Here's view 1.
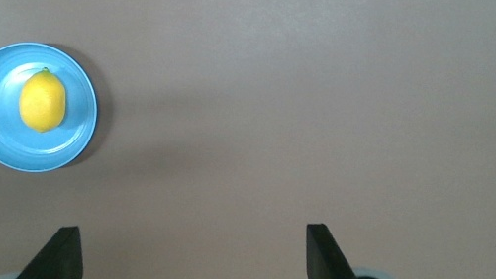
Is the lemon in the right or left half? left
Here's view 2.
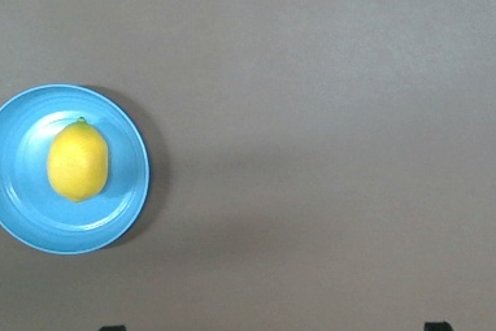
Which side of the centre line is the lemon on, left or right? left
